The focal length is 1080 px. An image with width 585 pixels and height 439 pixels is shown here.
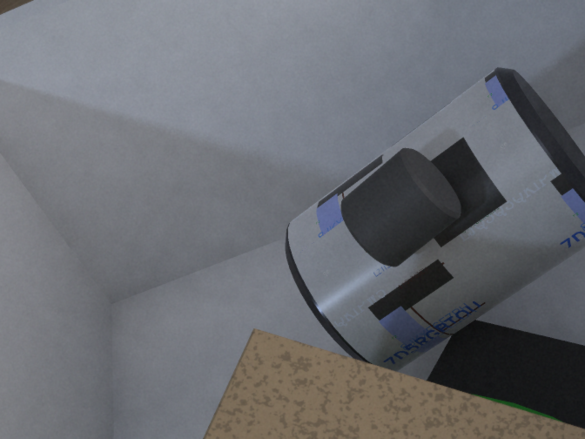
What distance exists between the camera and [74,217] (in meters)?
0.53

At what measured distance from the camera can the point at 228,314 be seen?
0.53m

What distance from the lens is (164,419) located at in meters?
0.50

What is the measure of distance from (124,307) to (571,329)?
23.2cm

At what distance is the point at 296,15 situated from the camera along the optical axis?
473 mm

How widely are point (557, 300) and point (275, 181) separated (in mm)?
149

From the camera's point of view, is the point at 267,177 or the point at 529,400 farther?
the point at 267,177

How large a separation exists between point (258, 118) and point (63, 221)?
0.362 ft

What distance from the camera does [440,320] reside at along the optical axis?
40.4 centimetres

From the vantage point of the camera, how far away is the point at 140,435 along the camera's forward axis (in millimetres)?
498

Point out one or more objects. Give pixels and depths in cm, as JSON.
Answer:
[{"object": "can", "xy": [479, 254], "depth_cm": 38.7}, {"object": "cylinder", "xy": [400, 207], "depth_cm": 36.0}]

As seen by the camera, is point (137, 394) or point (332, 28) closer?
point (332, 28)

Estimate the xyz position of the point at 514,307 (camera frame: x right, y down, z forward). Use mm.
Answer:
(97, 38, 471)

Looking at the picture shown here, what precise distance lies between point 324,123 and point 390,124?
3.2 centimetres

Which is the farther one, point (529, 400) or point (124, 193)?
point (124, 193)

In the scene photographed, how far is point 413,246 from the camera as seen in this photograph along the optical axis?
369mm

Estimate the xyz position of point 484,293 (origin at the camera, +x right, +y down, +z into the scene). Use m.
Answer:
(0.071, 0.027, 0.399)

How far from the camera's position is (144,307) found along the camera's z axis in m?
0.56
